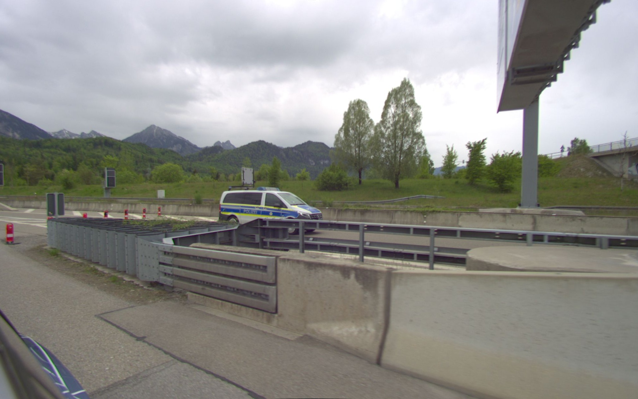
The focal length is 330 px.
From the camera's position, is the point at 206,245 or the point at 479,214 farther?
the point at 479,214

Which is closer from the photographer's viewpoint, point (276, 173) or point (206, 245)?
point (206, 245)

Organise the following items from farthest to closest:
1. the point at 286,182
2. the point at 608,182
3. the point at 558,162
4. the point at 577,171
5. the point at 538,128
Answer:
the point at 286,182 > the point at 558,162 > the point at 577,171 > the point at 608,182 > the point at 538,128

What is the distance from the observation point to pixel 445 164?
5644 cm

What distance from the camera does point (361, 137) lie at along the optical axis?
4978 centimetres

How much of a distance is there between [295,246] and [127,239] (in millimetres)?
3351

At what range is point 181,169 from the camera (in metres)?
79.7

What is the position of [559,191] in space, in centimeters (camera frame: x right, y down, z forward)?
(2795, -77, 3779)

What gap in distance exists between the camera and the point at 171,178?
75819 mm

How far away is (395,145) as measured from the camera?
142ft

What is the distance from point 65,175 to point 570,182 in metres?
94.4

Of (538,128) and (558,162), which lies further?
(558,162)

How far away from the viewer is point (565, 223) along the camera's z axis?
51.4 ft

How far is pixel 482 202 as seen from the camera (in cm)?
3405

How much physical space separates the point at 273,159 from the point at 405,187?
20499 millimetres

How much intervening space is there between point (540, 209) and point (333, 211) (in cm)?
1096

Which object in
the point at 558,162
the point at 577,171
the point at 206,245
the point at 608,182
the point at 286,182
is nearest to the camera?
the point at 206,245

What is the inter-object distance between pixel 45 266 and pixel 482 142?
49013mm

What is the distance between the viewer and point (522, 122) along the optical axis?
56.1 ft

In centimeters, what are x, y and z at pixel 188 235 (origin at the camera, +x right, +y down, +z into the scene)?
(-258, 73, 680)

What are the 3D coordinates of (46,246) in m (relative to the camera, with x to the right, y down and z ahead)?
(-9.09, 1.57, 11.23)

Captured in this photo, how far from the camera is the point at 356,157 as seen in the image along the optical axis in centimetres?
4989

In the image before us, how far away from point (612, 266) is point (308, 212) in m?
11.0
